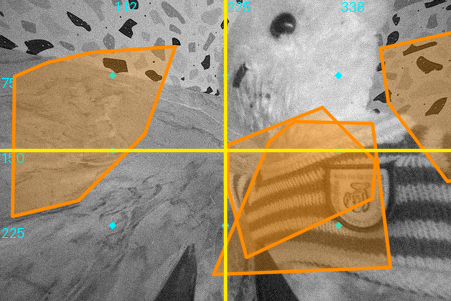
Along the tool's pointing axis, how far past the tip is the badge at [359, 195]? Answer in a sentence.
Depth-wise, along the approach, the badge at [359, 195] lies in front of the fingers by 1.3cm.
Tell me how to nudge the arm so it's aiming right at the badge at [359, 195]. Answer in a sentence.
Pointing the fingers straight at the badge at [359, 195] calls for a shift of 7.5cm to the right and 2.9cm up.
